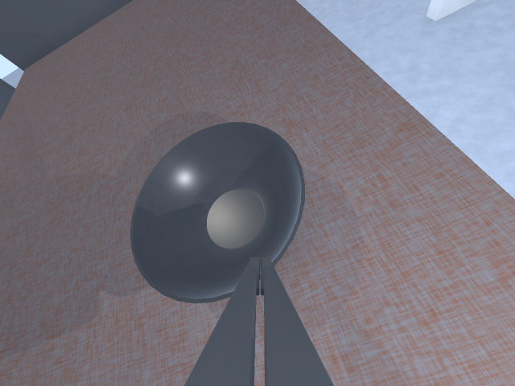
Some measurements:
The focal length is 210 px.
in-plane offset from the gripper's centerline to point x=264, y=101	Right: 0.4 centimeters and up: 8.6 centimeters
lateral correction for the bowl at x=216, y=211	Left
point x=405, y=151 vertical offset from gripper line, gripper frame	Up: 4.8 centimeters
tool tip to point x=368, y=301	10.6 centimeters
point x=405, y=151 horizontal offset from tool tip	Right: 15.2 centimeters
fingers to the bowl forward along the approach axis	10.9 centimeters
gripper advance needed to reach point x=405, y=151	10.9 centimeters
